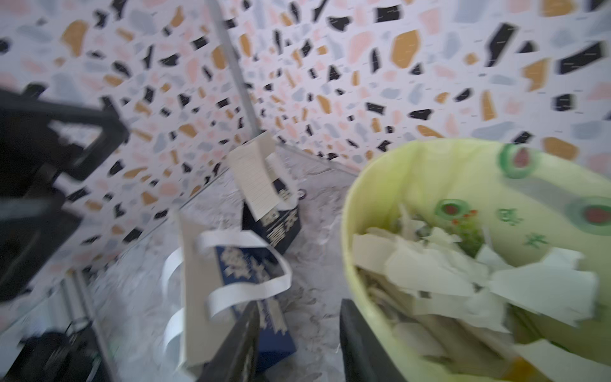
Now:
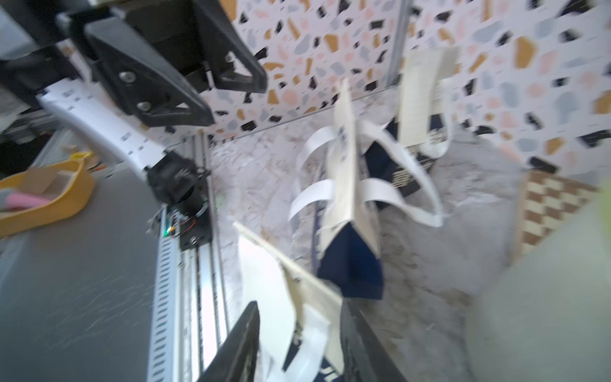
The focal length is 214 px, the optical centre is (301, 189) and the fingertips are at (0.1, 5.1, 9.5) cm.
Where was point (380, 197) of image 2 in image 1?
[222, 306]
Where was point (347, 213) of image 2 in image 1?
[182, 355]
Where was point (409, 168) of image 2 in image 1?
[260, 245]
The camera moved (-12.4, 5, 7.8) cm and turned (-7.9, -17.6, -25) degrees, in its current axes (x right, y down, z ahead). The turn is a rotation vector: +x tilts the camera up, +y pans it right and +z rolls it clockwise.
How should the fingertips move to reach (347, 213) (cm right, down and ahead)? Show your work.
Match in image 1: (182, 355)
Lens distortion: small
Without the rotation = (182, 355) rotated by (7.9, 17.6, 25) degrees = (221, 256)
Parallax in x = 221 - 347 = -126 px
Pixels from centre = 221 - 301 = -80 px
Depth = (focal length * move right - pixels from centre * move ahead) / parallax = (214 * (-12.4) - (-80) * 7.8) / (-126) = (-2653.6 - (-624)) / (-126) = -2029.6 / (-126) = 16.1 cm
Right of the camera: about 3.5 cm
Down from the camera: about 1.6 cm
Offset = (right, down, depth) - fingertips = (3.5, 1.6, 16.1) - (0.1, 5.1, 9.5) = (3.4, -3.5, 6.6) cm
Between the fingers? no
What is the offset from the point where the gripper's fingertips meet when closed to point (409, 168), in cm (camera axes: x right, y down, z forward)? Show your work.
Match in image 1: (260, 245)
Lens distortion: small
Without the rotation = (260, 245) rotated by (7.9, 17.6, 25) degrees = (312, 207)
Parallax in x = 312 - 409 = -97 px
Pixels from centre = 312 - 301 = 11 px
Depth = (focal length * move right - pixels from centre * move ahead) / parallax = (214 * (-12.4) - 11 * 7.8) / (-97) = (-2653.6 - 85.8) / (-97) = -2739.4 / (-97) = 28.2 cm
Right of the camera: about 14.3 cm
Down from the camera: about -2.6 cm
Offset = (right, down, depth) - fingertips = (14.3, -2.6, 28.2) - (0.1, 5.1, 9.5) = (14.2, -7.7, 18.7) cm
Between the fingers? no
